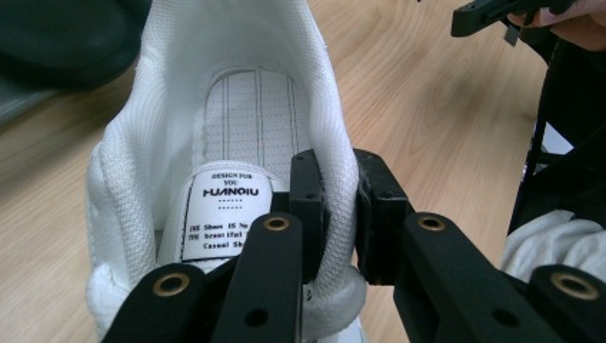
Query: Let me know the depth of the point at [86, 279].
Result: 176 mm
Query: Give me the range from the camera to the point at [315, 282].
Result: 82 mm
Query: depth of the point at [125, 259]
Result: 86 mm
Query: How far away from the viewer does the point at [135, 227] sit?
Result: 86 mm
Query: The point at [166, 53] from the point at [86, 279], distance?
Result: 142 mm
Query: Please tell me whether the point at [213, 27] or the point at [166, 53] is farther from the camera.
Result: The point at [213, 27]
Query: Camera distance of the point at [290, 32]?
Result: 118 mm
